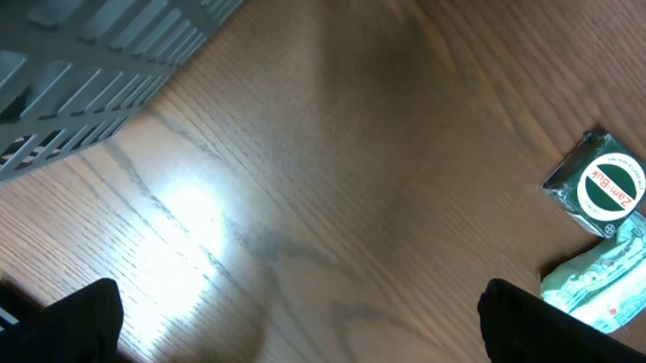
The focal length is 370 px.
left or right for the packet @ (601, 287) The packet @ (601, 287)? right.
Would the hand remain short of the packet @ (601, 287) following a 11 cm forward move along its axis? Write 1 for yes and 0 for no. 1
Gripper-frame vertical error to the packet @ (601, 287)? Shift 14.8 cm down.
